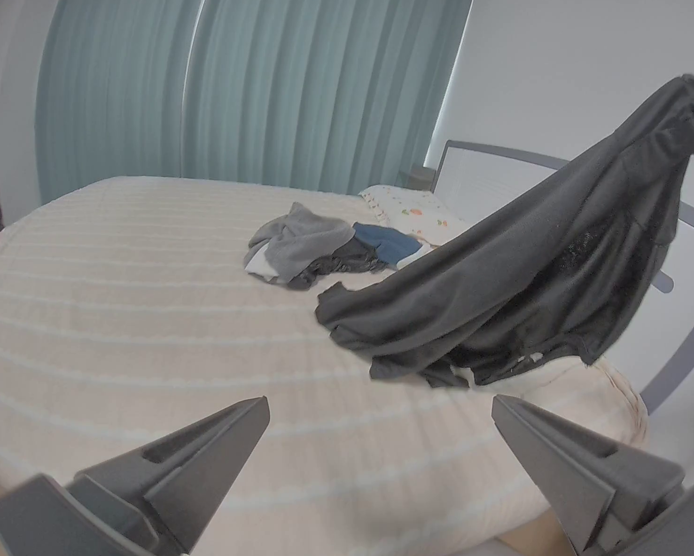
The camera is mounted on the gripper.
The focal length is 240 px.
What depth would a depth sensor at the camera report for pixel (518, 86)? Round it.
29 inches
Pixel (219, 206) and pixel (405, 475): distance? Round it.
39 inches
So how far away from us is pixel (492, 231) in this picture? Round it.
9 inches
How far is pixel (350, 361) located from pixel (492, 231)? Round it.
11 inches
